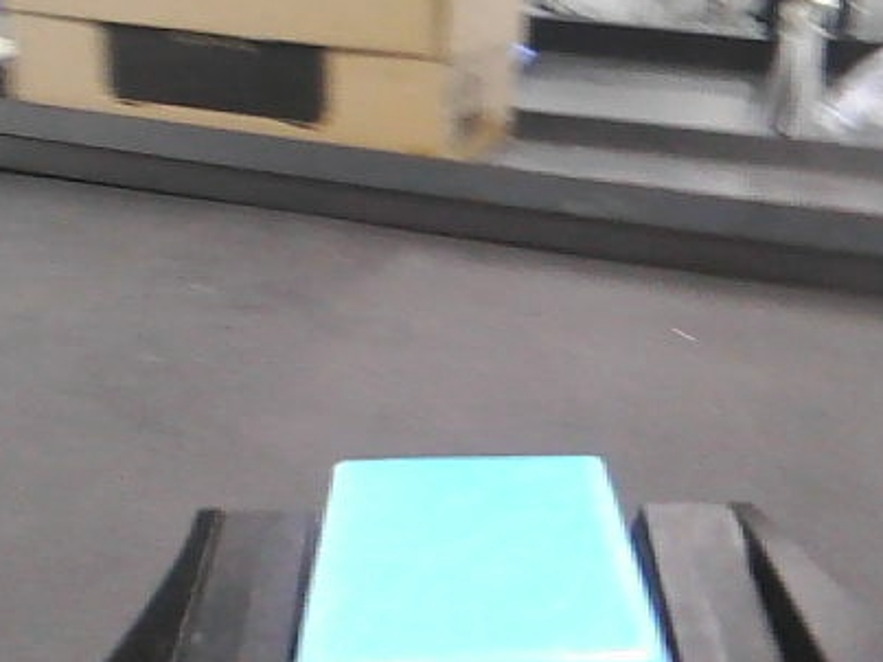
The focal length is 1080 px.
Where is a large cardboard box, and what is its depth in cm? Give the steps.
Pixel: (323, 16)
Edges: (2, 0), (520, 31)
Size in pixels = √((520 - 2)² + (31 - 0)²) = 519 px
Actual size ≈ 50.7 cm
Depth = focal length · actual size / size in pixels = 1080 · 50.7 / 519 = 105.5 cm
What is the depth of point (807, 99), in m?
1.455
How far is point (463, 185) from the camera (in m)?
0.963
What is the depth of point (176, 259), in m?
0.943
